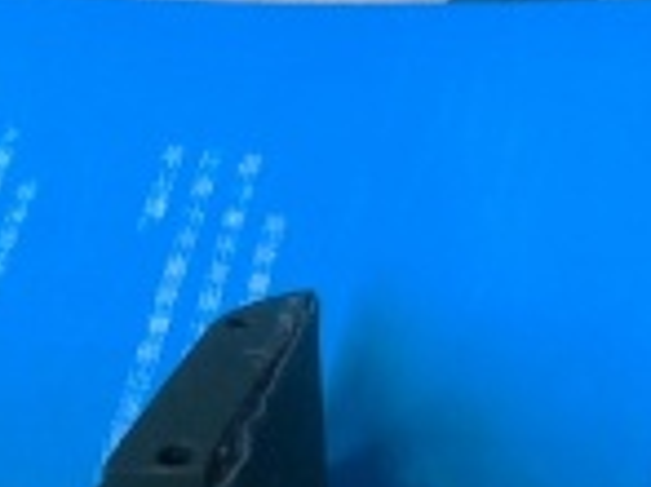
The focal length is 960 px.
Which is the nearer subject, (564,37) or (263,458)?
(263,458)

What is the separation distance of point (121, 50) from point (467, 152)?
0.202 feet

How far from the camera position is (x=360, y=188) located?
10.3 cm

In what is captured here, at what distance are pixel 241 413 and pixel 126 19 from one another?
8.5 cm

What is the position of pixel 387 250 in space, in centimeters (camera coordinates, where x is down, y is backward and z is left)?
(0.1, -9.9, -0.7)

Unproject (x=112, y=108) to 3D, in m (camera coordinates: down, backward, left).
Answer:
(-0.018, -0.137, 0.028)

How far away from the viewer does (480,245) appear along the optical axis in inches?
3.72

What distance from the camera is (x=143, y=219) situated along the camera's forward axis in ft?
0.421

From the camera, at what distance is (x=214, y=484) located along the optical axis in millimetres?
66

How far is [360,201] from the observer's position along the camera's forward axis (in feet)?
0.336

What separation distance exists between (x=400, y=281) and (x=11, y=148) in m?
0.067

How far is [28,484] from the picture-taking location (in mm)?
102

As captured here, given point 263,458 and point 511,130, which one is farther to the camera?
point 511,130

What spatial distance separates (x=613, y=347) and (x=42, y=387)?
0.070 m

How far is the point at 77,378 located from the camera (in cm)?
11.9

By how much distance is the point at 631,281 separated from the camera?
8.7cm

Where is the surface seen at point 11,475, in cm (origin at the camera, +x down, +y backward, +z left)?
(2.5, -10.7, 3.3)

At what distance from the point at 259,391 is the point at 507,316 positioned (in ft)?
0.089

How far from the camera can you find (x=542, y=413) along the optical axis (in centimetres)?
8.6

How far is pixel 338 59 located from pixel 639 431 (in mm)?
55
